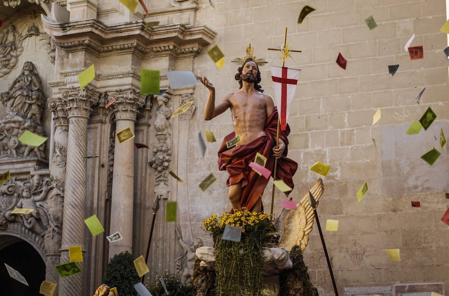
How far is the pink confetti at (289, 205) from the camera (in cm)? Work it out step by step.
Opposite edges: (282, 206), (296, 204)
Real span ≈ 17.7 cm
Apparent span = √((296 - 282)² + (206 - 204)²) = 14 px
Focal length ≈ 870 px
Distance = focal length · real span / apparent span = 870 · 17.7 / 14 = 1099.9 cm
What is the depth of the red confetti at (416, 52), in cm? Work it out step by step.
Opposite edges: (408, 52), (423, 52)
Real span ≈ 25.4 cm
Apparent span = 423 - 408 = 15 px
Distance = focal length · real span / apparent span = 870 · 25.4 / 15 = 1473.2 cm
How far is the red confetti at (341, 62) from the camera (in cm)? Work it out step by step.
Opposite edges: (339, 52), (345, 69)
Real span ≈ 31.1 cm
Apparent span = √((345 - 339)² + (69 - 52)²) = 18 px
Distance = focal length · real span / apparent span = 870 · 31.1 / 18 = 1503.2 cm
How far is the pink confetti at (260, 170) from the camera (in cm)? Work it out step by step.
Opposite edges: (249, 163), (270, 176)
Real span ≈ 30.0 cm
Apparent span = √((270 - 249)² + (176 - 163)²) = 25 px
Distance = focal length · real span / apparent span = 870 · 30.0 / 25 = 1044.0 cm
